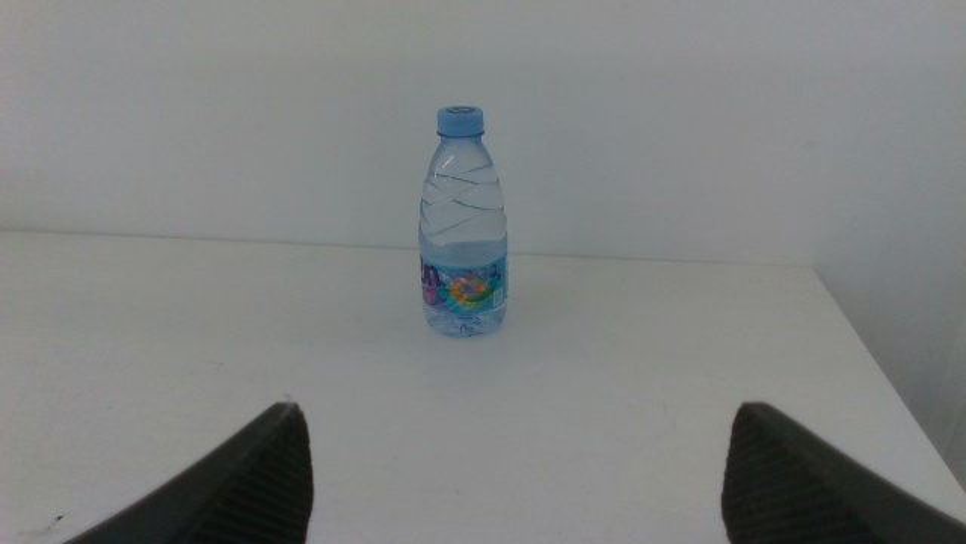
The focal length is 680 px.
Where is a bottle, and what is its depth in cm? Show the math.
Position in the image: (461, 206)
Opposite edges: (462, 106), (462, 336)
Size in the image = 336 - 106 = 230 px
Actual size ≈ 16.4 cm
Depth = focal length · actual size / size in the image = 680 · 16.4 / 230 = 48.5 cm
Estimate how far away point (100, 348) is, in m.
0.491
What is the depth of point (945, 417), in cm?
63.7
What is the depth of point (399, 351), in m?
0.495
